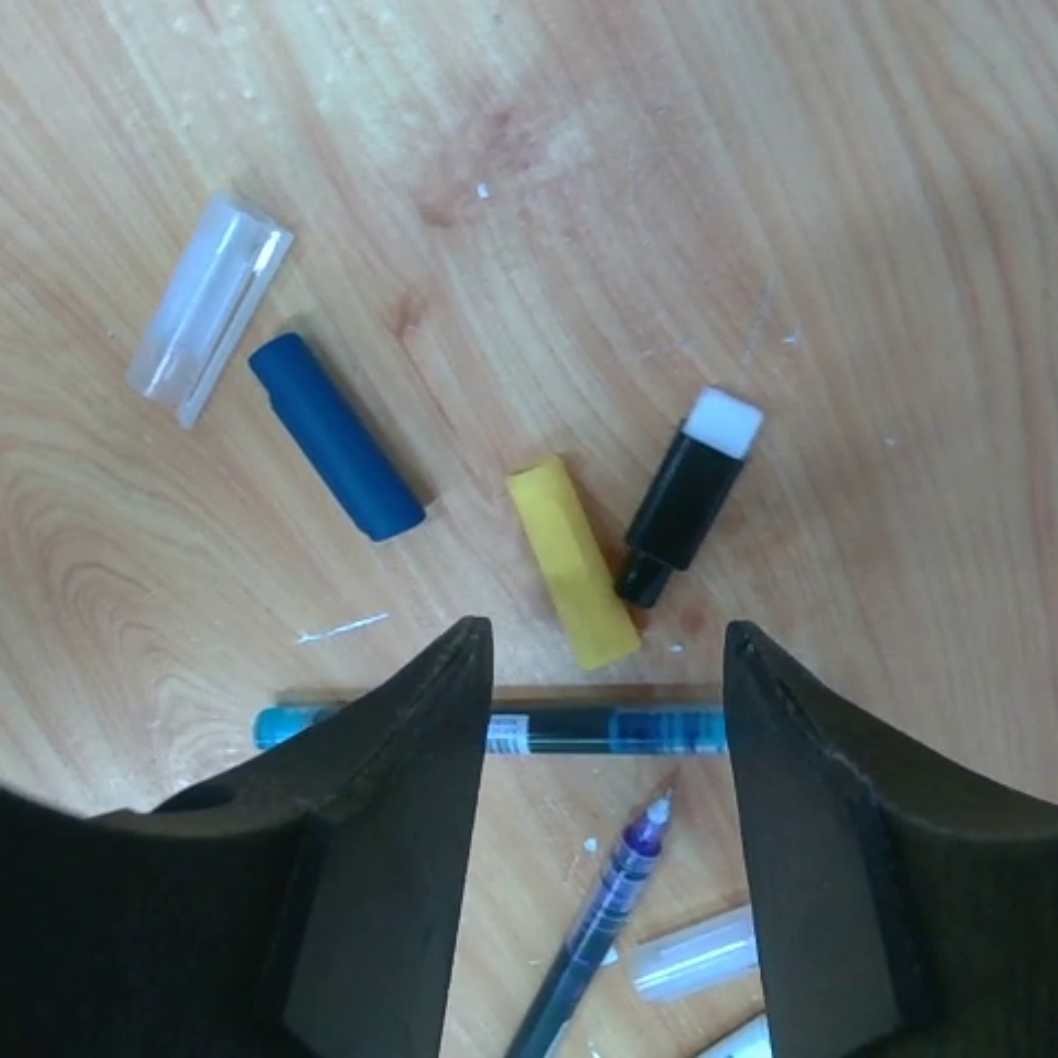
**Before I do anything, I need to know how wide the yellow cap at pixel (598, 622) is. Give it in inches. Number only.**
0.4

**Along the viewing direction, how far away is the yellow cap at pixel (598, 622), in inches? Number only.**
6.3

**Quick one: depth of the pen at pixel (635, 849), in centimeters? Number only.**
17.6

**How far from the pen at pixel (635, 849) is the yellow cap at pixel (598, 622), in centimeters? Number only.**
5.2

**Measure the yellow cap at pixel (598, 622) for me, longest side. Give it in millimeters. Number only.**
38

